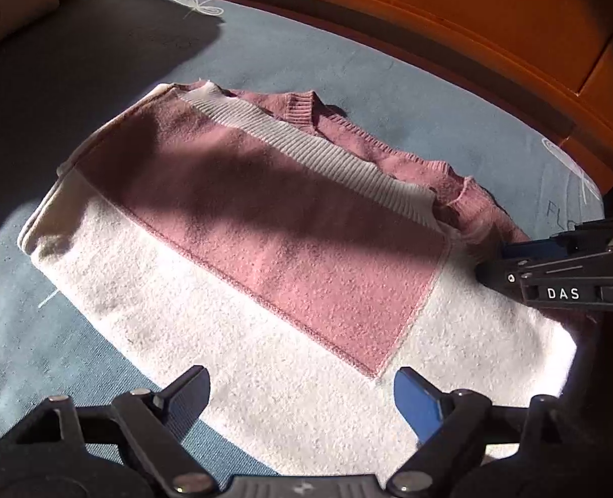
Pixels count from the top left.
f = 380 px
Find a blue-grey bed sheet. Give the pixel, then the depth in meters. (x=30, y=111), 0.385m
